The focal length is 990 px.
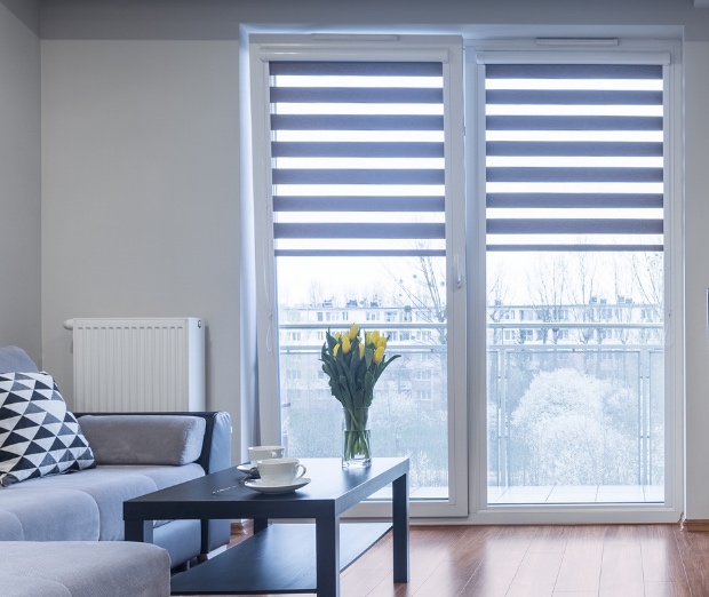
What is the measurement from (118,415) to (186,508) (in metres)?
1.47

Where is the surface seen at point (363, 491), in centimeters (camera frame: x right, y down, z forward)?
(3, 57, 292)

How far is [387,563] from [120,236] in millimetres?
2004

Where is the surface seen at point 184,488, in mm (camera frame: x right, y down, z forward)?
(-487, 546, 2826)

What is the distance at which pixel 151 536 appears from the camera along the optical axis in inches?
105

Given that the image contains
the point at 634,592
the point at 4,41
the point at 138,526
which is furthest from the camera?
the point at 4,41

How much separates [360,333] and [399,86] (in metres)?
1.23

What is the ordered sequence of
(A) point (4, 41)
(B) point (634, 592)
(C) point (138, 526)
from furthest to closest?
(A) point (4, 41) > (B) point (634, 592) > (C) point (138, 526)

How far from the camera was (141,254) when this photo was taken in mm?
4711

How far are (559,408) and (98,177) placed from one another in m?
2.50

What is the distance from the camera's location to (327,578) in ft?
8.40

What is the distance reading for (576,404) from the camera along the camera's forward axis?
483cm

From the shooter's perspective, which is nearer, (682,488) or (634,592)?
(634,592)

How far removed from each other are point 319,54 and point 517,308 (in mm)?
1577

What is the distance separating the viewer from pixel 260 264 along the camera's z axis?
15.9 ft

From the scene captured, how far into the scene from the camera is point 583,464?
190 inches

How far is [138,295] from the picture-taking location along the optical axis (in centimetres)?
469

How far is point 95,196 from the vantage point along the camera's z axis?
15.5 ft

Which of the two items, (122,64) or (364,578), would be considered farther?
(122,64)

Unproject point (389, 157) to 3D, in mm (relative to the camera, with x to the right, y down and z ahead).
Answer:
(171, -694, 4840)

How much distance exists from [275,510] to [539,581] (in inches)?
55.8

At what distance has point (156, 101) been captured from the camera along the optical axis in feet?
15.6

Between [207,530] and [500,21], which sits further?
[500,21]
